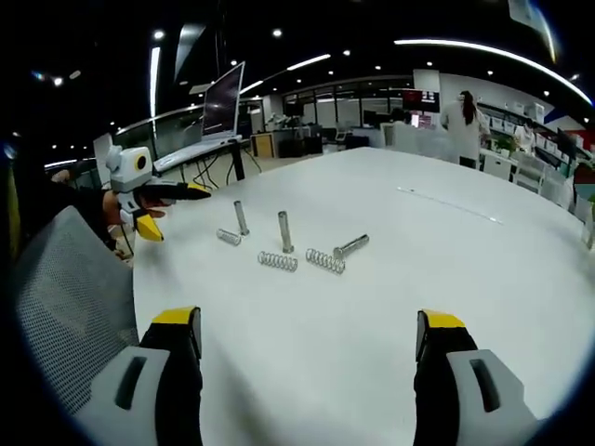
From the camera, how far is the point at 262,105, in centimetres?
around 530.0 centimetres
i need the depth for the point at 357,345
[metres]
around 0.145 metres
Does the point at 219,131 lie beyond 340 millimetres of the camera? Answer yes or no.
yes
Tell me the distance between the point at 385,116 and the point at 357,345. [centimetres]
around 515.0 centimetres
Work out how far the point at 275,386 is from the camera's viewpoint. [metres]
around 0.116 metres
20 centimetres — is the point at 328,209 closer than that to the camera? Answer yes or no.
no
